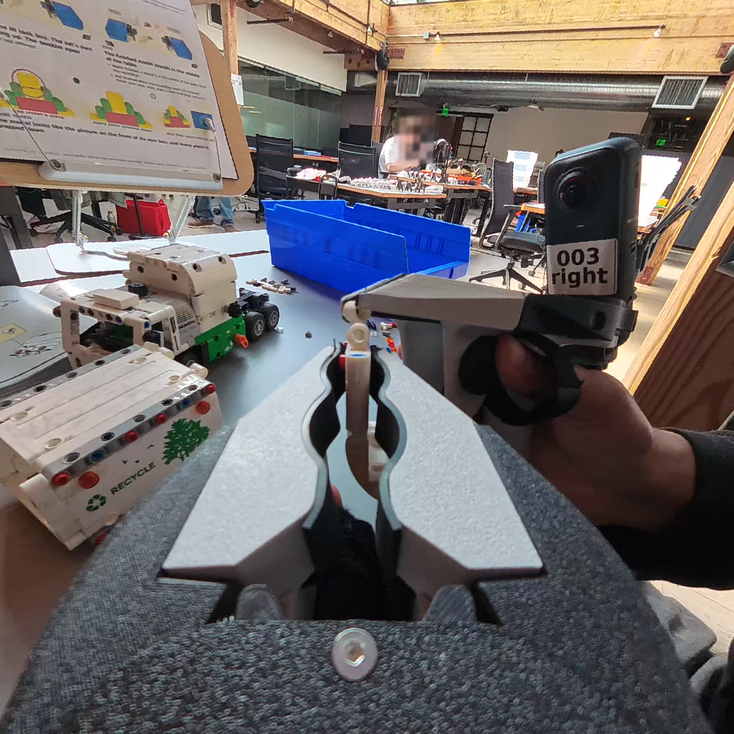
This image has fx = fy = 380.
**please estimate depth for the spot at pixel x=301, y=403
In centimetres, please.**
~10.3 centimetres.

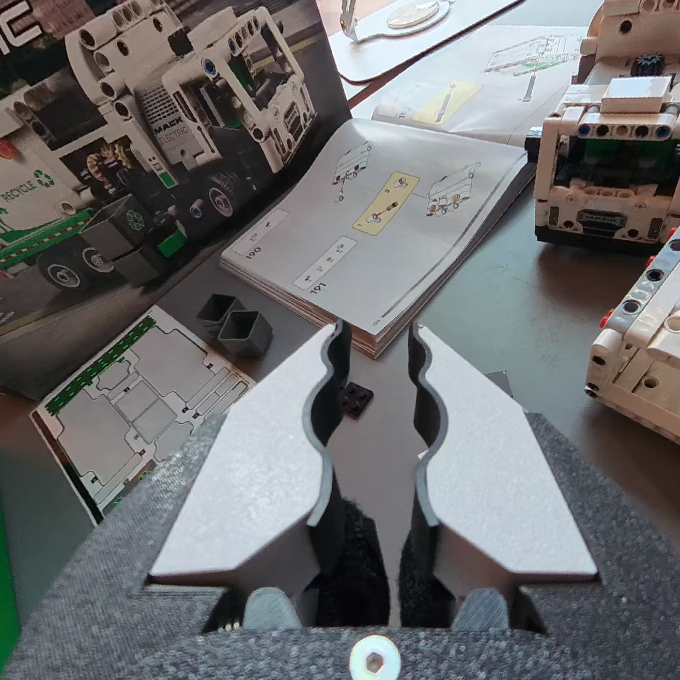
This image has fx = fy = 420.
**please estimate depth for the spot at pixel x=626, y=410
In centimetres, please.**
~16.7 centimetres.

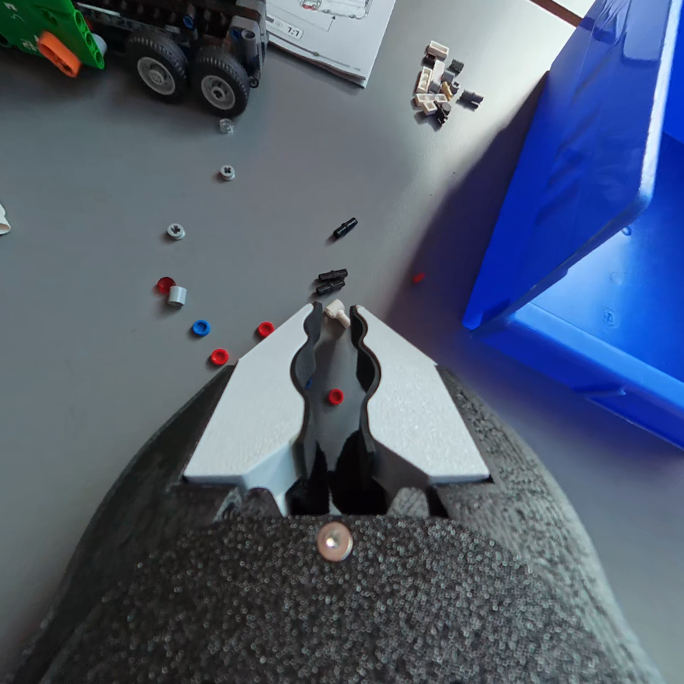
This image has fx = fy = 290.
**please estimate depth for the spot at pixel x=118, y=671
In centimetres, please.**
~3.8 centimetres.

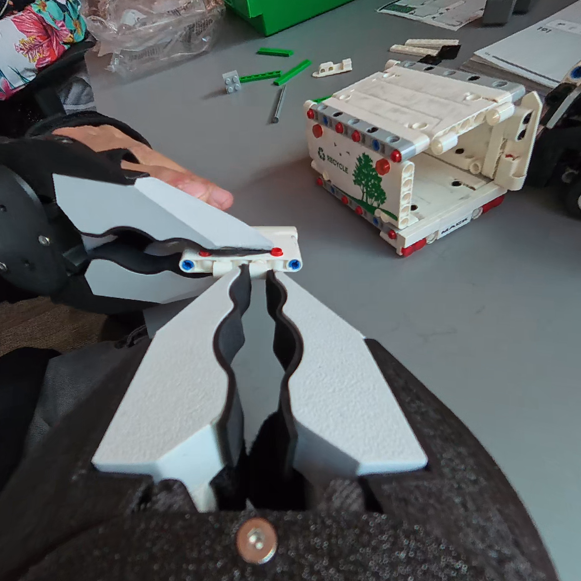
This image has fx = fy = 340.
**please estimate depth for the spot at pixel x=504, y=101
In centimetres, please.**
~17.8 centimetres.

